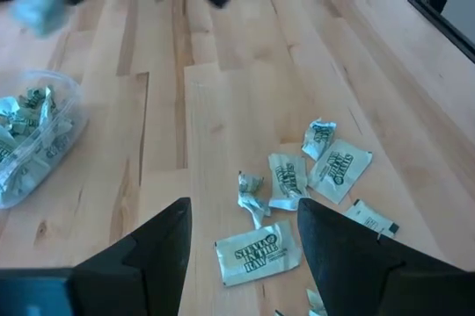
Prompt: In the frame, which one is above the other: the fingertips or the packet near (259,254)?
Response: The fingertips.

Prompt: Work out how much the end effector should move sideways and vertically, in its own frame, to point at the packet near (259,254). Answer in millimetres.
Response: 18 mm to the right; 78 mm down.

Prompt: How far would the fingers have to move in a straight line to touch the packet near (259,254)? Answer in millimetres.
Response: 109 mm.

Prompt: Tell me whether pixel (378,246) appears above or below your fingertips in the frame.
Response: Below.

